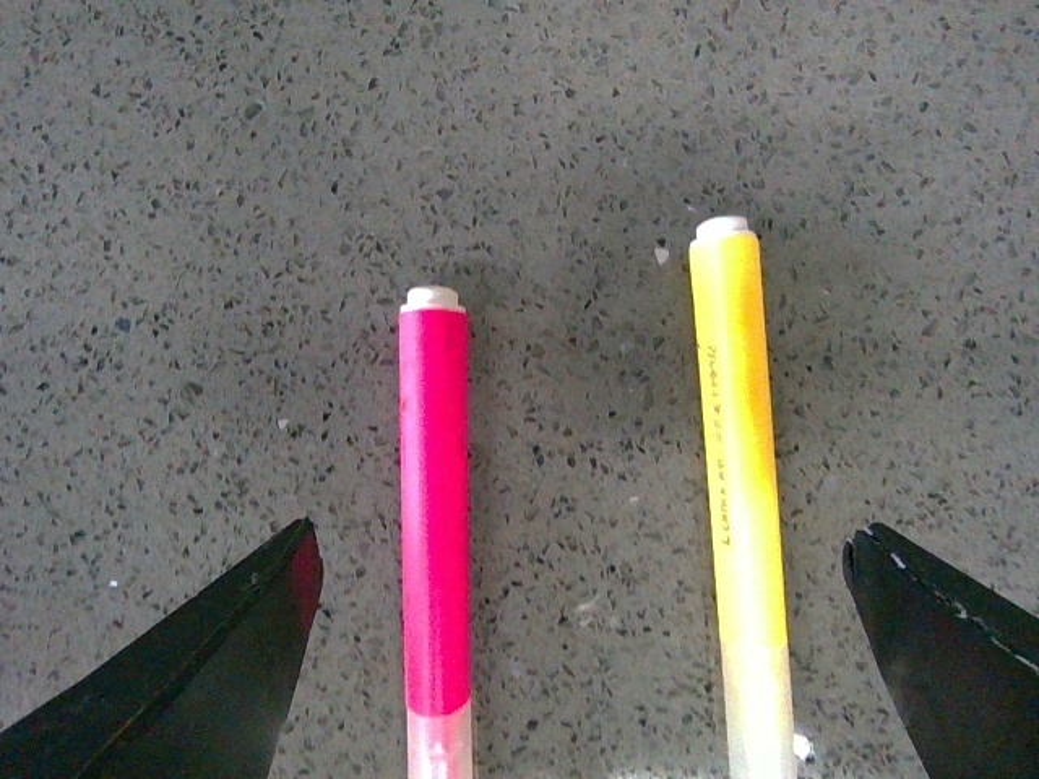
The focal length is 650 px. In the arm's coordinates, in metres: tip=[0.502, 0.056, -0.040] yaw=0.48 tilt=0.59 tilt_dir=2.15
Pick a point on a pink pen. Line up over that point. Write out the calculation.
Pink pen: at (434, 323)
Spot straight below the gripper: (567, 506)
Gap right in the picture ≈ -0.030 m
Gap up in the picture ≈ 0.040 m
Picture right, in the arm's axes = (cos(yaw), sin(yaw)) = (cos(0.48), sin(0.48)) = (0.887, 0.462)
Picture up, in the arm's axes = (-sin(yaw), cos(yaw)) = (-0.462, 0.887)
Move = gap right × picture right + gap up × picture up = -0.030 × (0.887, 0.462) + 0.040 × (-0.462, 0.887) = (-0.045, 0.022) m
Goal = tip + move = (0.502, 0.056) + (-0.045, 0.022) = (0.457, 0.078) m
Distance to move = √((-0.045)² + 0.022²) = 0.050 m
Lined up before the move (within 0.02 m)? 0.050 ≥ 0.02, so no
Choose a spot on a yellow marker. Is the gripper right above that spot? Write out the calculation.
Yellow marker: at (723, 252)
Spot straight below the gripper: (567, 506)
Gap right in the picture ≈ 0.032 m
Gap up in the picture ≈ 0.057 m
Picture right, in the arm's axes = (cos(yaw), sin(yaw)) = (cos(0.48), sin(0.48)) = (0.887, 0.462)
Picture up, in the arm's axes = (-sin(yaw), cos(yaw)) = (-0.462, 0.887)
Move = gap right × picture right + gap up × picture up = 0.032 × (0.887, 0.462) + 0.057 × (-0.462, 0.887) = (0.002, 0.065) m
Goal = tip + move = (0.502, 0.056) + (0.002, 0.065) = (0.504, 0.121) m
Distance to move = √(0.002² + 0.065²) = 0.065 m
Lined up (within 0.02 m)? 0.065 ≥ 0.02, so no
